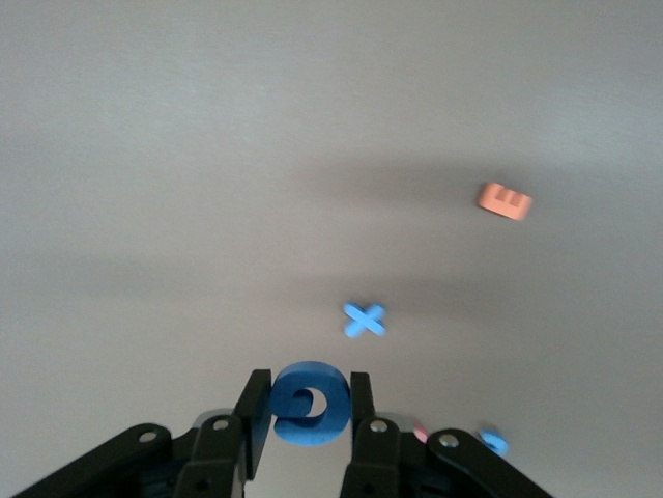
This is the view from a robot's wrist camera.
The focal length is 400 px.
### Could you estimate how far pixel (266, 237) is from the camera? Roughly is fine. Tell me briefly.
The distance between the lens and pixel (266, 237) is 33 cm.

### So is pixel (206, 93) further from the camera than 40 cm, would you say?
no

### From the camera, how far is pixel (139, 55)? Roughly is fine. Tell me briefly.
Pixel (139, 55) appears at a camera distance of 29 cm.

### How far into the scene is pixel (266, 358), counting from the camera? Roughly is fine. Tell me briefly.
The z-distance from the camera to pixel (266, 358) is 36 cm.

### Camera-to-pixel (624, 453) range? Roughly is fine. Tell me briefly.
The range from the camera to pixel (624, 453) is 38 cm.

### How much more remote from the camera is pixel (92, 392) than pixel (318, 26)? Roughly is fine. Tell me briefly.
How much farther pixel (92, 392) is than pixel (318, 26) from the camera: 8 cm.

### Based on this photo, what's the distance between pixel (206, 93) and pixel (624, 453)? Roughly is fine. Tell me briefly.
Measured in 3D, the distance from pixel (206, 93) to pixel (624, 453) is 49 cm.

